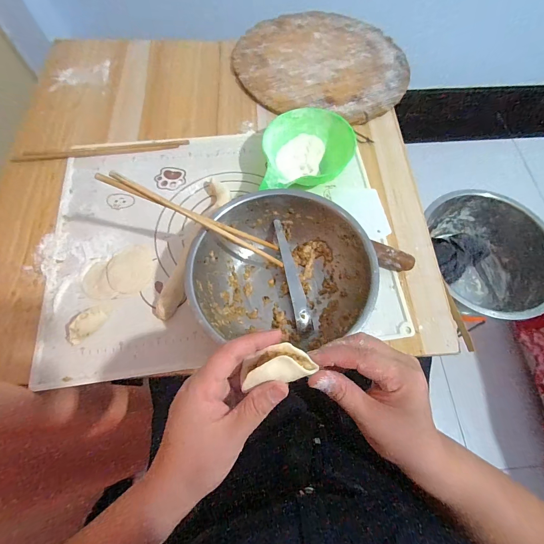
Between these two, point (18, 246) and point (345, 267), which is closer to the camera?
point (345, 267)

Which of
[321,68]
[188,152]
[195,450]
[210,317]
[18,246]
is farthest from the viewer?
[321,68]

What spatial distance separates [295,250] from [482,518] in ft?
1.164

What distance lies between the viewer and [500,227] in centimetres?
66.8

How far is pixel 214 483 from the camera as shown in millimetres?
216

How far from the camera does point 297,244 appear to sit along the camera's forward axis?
1.550ft

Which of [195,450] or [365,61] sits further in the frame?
[365,61]

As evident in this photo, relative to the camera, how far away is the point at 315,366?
23.6 centimetres

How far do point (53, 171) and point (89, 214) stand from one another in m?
0.109

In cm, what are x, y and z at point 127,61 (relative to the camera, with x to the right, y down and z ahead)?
(-29.1, -42.9, 65.3)

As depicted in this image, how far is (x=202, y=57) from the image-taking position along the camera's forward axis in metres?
0.663

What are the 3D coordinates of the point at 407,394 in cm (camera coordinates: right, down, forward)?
(9.8, 8.8, 21.0)

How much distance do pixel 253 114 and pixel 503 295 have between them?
66.7 centimetres

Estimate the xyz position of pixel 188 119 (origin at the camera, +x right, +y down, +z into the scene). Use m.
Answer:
(-0.154, -0.288, 0.594)

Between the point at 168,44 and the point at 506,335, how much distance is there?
46.74 inches

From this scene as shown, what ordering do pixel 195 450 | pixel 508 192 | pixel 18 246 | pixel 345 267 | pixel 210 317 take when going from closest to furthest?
1. pixel 195 450
2. pixel 210 317
3. pixel 345 267
4. pixel 18 246
5. pixel 508 192

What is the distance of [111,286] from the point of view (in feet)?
1.466

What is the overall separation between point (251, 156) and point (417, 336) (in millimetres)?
402

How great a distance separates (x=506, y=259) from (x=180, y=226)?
0.718 meters

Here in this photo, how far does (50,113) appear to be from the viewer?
59.0 centimetres

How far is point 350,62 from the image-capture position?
2.141ft

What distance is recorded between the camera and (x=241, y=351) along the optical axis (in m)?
0.231

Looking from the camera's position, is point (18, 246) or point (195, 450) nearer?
point (195, 450)
